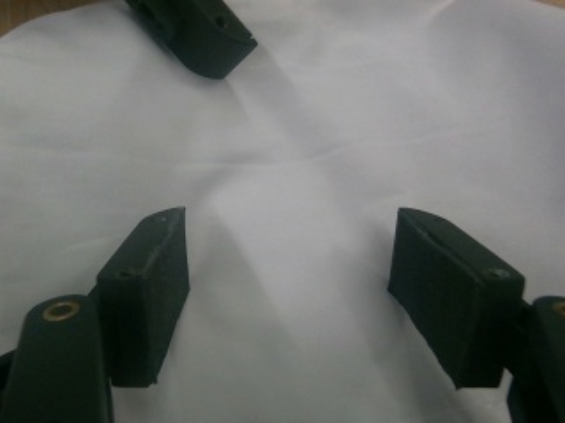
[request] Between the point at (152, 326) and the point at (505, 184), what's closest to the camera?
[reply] point at (152, 326)
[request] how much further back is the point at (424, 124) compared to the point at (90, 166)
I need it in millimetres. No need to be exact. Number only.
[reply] 23
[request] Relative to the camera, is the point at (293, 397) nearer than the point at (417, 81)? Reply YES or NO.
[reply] YES.
